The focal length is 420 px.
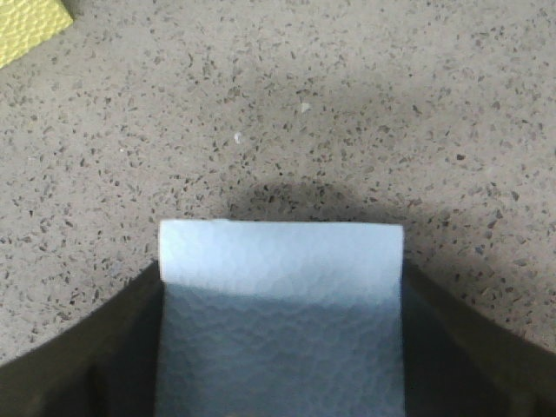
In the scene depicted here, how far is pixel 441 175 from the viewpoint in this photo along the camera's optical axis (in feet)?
0.541

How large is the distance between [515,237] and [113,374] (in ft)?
0.475

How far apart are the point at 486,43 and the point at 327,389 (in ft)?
0.486

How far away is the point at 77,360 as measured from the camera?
0.229 feet

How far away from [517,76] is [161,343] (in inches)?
6.39

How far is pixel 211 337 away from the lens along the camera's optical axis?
0.099 metres

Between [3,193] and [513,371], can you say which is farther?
[3,193]

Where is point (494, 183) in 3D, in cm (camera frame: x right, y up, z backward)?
(8.2, 0.2, -16.3)

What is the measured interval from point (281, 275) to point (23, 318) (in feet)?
0.390

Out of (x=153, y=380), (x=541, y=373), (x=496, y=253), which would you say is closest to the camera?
(x=541, y=373)

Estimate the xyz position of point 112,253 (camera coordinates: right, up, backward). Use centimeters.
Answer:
(-6.4, -2.5, -16.5)

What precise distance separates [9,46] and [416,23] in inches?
6.52

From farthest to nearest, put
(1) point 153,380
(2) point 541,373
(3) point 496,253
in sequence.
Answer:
(3) point 496,253
(1) point 153,380
(2) point 541,373

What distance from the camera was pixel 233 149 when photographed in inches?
6.70

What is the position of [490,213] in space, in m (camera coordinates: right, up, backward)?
(0.080, -0.009, -0.162)

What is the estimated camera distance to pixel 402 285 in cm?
10.1

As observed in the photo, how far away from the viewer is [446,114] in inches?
6.65

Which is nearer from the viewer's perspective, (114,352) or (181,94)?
(114,352)

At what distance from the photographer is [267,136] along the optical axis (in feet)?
0.559

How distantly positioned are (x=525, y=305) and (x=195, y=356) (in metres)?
0.122

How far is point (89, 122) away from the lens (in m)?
0.175

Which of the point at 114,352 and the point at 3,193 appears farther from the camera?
the point at 3,193

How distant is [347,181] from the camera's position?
0.544 ft
